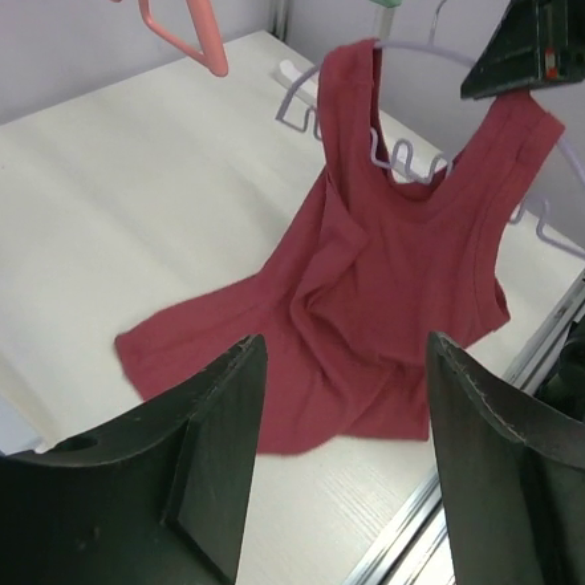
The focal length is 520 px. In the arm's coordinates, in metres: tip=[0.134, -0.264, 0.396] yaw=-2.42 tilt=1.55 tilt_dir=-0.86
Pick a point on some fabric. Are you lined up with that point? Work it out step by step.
Fabric: at (382, 261)
Spot straight below the gripper: (261, 574)
Offset right in the picture ~ 0.090 m
Offset up in the picture ~ 0.270 m
Picture right, in the arm's axes = (cos(yaw), sin(yaw)) = (cos(-2.42), sin(-2.42)) = (-0.751, -0.661)
Picture up, in the arm's axes = (-sin(yaw), cos(yaw)) = (0.661, -0.751)
Move = offset right * picture right + offset up * picture up = 0.090 * (-0.751, -0.661) + 0.270 * (0.661, -0.751) = (0.111, -0.262) m
Goal = tip + move = (0.134, -0.264) + (0.111, -0.262) = (0.245, -0.526) m
Length of the move = sqrt(0.111**2 + (-0.262)**2) = 0.285 m
Lined up (within 0.02 m)? 0.285 >= 0.02, so no
